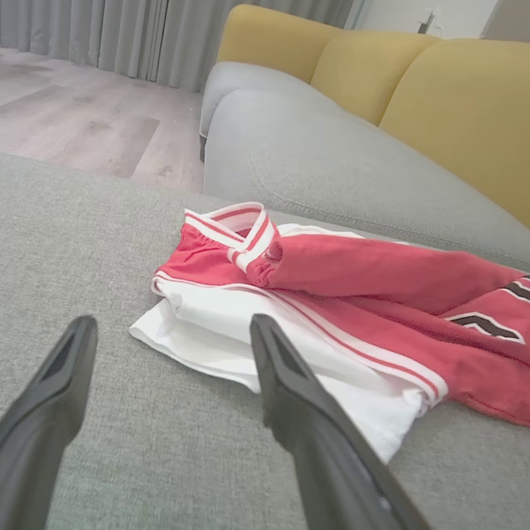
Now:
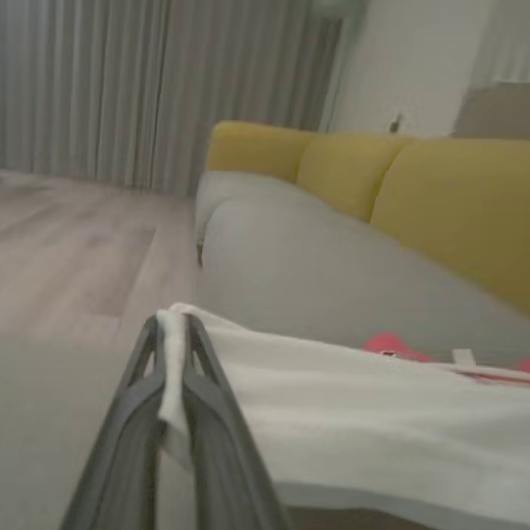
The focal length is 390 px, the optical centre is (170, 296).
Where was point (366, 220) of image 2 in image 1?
[376, 122]
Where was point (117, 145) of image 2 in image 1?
[123, 25]
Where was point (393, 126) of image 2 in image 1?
[422, 27]
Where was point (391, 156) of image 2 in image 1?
[412, 56]
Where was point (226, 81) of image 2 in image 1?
out of view
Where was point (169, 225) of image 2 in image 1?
[173, 119]
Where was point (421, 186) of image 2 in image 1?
[435, 88]
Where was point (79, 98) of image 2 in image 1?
out of view
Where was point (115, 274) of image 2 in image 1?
[115, 160]
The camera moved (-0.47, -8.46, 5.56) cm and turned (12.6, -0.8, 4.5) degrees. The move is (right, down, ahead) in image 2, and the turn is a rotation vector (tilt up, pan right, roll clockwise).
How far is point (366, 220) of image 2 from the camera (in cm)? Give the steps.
Match in image 1: (376, 122)
Lens distortion: small
With the camera's turn undone = (376, 122) rotated by (-12.6, 0.8, -4.5) degrees = (358, 202)
Shift in y = 202 - 220 = -18 px
Pixels from centre = 202 - 296 = -94 px
Depth = (focal length * move down - pixels from centre * move ahead) / shift = (390 * (-8.46) - (-94) * 5.56) / (-18) = (-3299.4 - (-522.64)) / (-18) = -2776.76 / (-18) = 154.3 cm
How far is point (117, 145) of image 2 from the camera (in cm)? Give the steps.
Match in image 1: (123, 25)
Lens distortion: too large to triangulate
Estimated depth ≈ 342.1 cm
